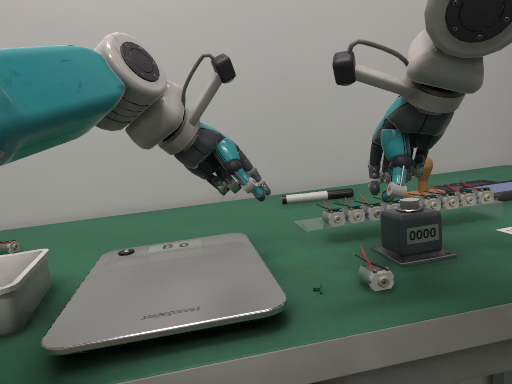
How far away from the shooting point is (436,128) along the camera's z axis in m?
0.280

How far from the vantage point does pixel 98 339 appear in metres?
0.241

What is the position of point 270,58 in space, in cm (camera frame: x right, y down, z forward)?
(3.1, -28.8, 80.8)

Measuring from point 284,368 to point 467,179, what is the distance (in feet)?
2.293

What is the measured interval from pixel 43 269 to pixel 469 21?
0.408 m

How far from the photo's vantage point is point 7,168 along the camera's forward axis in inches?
29.12

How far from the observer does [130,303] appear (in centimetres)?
29.0

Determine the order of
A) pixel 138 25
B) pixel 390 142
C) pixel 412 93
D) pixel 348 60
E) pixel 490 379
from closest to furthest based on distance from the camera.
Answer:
pixel 348 60
pixel 412 93
pixel 390 142
pixel 138 25
pixel 490 379

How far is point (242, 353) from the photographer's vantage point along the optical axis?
9.48 inches

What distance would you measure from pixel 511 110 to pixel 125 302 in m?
1.024

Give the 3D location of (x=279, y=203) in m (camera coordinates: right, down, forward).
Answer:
(0.045, 0.022, 0.725)

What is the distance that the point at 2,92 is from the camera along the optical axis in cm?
18.7

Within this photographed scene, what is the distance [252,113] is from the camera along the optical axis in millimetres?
817

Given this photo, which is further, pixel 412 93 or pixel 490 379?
pixel 490 379

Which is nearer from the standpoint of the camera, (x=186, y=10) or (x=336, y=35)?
(x=186, y=10)

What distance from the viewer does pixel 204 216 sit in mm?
674

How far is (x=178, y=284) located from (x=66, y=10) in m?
0.660

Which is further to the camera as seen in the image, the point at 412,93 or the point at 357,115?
the point at 357,115

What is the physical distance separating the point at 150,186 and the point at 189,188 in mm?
82

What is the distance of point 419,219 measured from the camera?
36.2 centimetres

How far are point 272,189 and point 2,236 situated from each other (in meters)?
0.530

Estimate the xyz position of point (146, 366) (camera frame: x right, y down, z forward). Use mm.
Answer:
(-69, 110, 237)

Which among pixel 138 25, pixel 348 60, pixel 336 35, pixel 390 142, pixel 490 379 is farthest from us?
pixel 490 379
